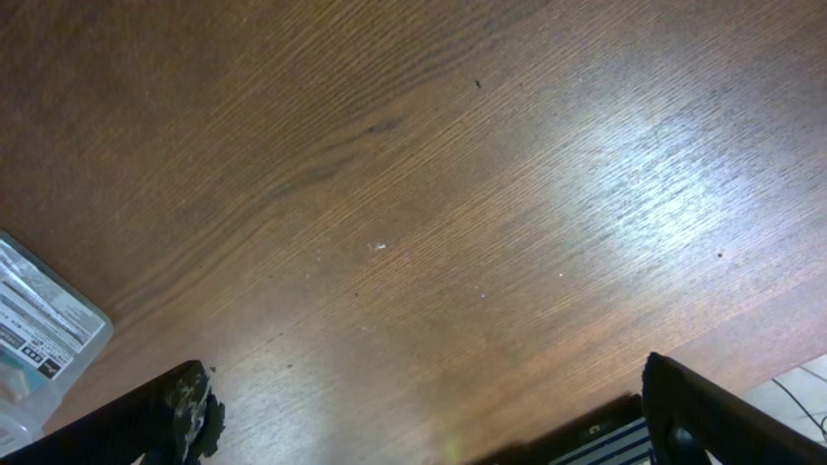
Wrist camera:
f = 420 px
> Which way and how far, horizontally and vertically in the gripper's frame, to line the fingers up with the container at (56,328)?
left 22.8 centimeters, down 9.6 centimeters
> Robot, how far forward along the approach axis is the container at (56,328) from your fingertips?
14.3 centimeters
